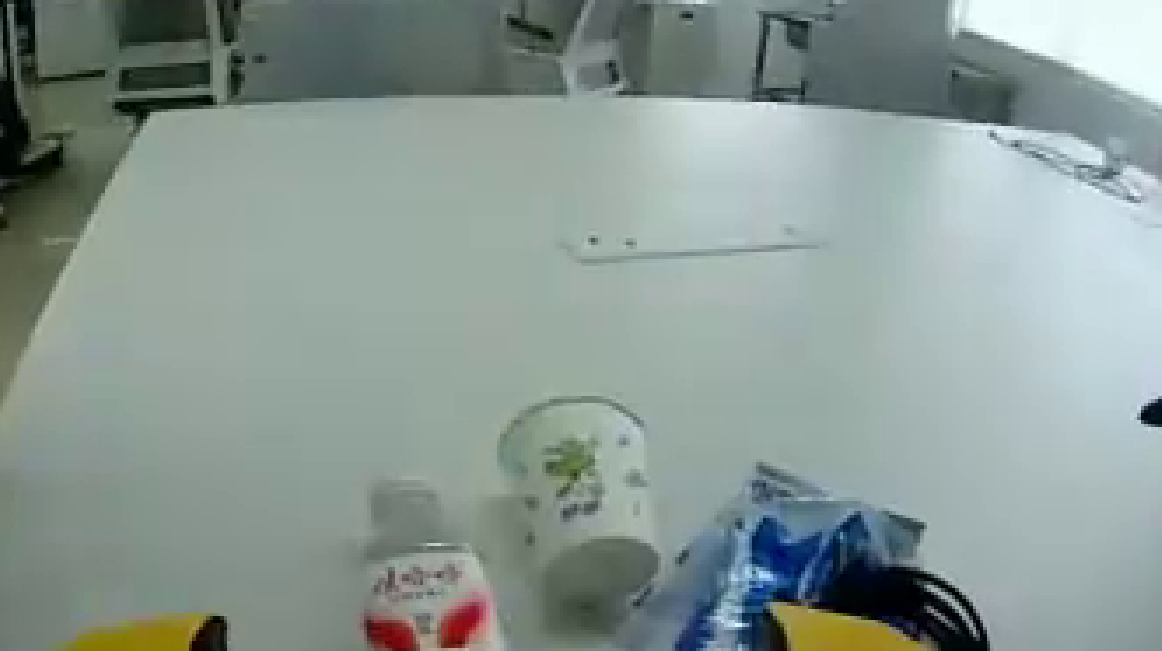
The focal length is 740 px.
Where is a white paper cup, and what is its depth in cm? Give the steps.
Location: (575, 453)
Edge pixels: (522, 512), (650, 496)
Size in pixels = sqrt((650 - 522)^2 + (512 - 496)^2) = 129 px
True size: about 5.6 cm
Depth = focal length * true size / size in pixels = 740 * 5.6 / 129 = 32.1 cm
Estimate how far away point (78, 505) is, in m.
0.335
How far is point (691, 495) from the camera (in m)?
0.379
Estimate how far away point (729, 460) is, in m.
0.407
